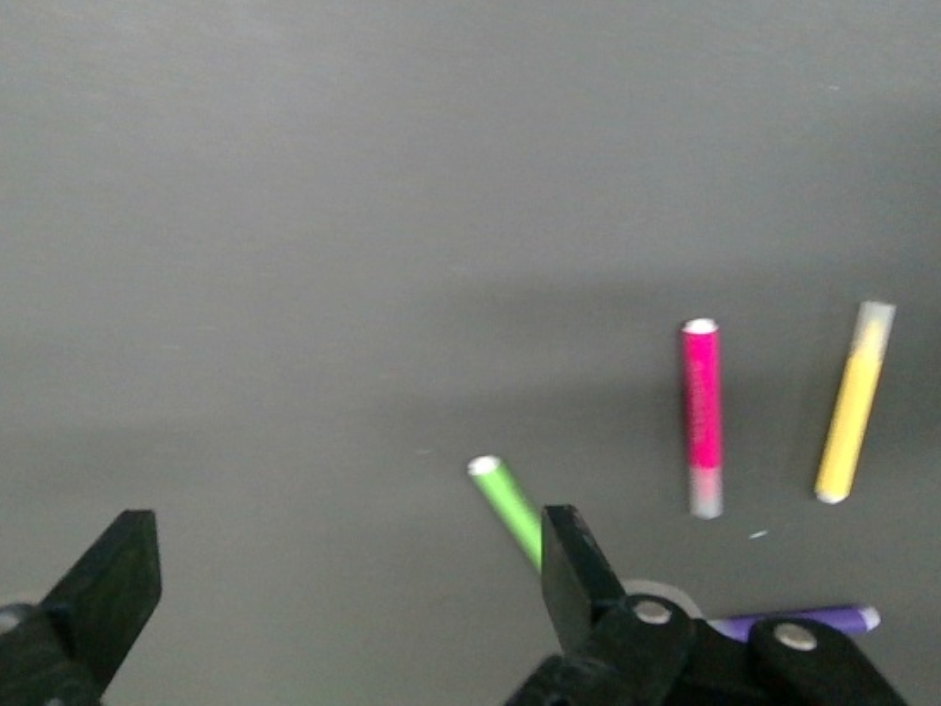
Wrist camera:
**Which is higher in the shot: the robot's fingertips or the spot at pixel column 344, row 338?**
the spot at pixel column 344, row 338

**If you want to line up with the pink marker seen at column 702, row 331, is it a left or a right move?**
right

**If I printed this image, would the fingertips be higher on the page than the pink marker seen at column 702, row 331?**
no

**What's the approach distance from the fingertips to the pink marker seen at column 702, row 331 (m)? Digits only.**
0.241

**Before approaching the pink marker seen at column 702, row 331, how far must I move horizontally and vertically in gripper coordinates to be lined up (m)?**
0.196 right, 0.022 up

